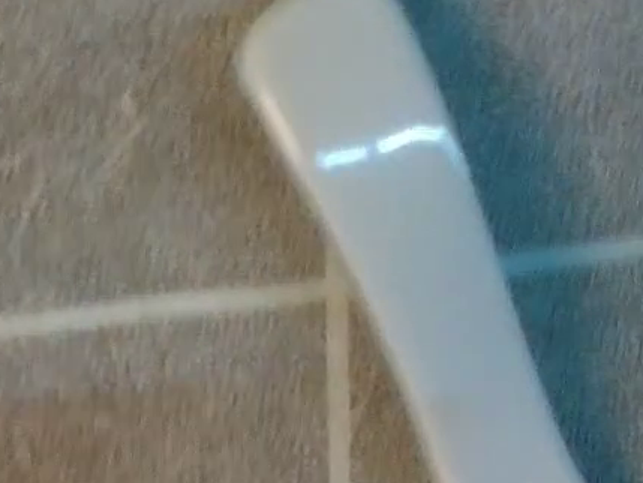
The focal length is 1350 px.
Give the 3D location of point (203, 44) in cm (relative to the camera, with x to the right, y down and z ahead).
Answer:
(-1.3, -2.2, 14.9)

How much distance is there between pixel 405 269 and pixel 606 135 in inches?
1.21

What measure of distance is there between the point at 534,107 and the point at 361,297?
0.100ft

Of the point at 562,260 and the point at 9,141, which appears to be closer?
the point at 9,141

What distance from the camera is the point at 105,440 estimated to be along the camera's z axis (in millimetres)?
161

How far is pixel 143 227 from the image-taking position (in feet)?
0.51

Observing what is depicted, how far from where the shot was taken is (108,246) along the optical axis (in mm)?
153

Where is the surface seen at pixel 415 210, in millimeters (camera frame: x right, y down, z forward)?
(11, -3, 157)

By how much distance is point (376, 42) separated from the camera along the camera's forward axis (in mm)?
151

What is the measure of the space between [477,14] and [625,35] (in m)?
0.02

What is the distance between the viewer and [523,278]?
6.81 inches

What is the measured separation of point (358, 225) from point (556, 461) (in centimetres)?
4.2

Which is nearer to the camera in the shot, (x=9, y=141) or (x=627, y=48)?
(x=9, y=141)

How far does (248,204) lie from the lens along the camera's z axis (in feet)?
0.52

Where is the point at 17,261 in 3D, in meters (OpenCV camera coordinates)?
(-0.034, 0.002, 0.150)

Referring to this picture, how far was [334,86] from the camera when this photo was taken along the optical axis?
0.15 metres

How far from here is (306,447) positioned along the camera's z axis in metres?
0.17

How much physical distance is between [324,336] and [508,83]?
1.45 inches

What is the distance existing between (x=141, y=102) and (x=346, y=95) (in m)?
0.02

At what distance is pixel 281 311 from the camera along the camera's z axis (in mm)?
163
